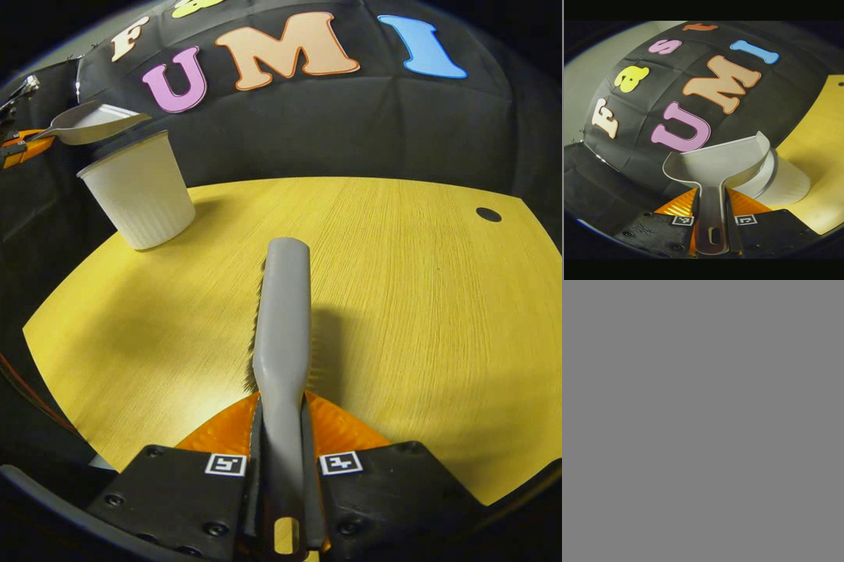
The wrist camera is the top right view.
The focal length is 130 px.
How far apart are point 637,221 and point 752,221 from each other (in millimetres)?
77

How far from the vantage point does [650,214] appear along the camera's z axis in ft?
0.224

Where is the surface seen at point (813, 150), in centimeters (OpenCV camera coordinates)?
(43.7, 4.7, 35.2)

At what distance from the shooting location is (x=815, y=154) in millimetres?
337

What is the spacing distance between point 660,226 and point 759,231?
0.061 meters

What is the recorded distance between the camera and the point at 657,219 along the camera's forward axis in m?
0.064

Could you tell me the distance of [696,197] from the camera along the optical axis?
0.109 m

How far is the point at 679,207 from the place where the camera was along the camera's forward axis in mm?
88

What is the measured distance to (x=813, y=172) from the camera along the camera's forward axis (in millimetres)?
298

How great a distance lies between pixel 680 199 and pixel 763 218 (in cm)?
7.4

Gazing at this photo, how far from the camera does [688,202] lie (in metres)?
0.096

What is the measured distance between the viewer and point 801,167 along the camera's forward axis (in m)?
0.369

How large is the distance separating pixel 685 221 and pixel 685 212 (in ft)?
0.054

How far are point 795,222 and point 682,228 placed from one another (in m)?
0.073

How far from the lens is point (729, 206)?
8.6 cm

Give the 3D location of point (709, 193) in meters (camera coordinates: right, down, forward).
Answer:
(0.005, 0.063, 0.118)

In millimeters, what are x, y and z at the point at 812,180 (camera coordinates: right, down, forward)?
(376, 156, 286)

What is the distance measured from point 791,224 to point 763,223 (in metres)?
0.020
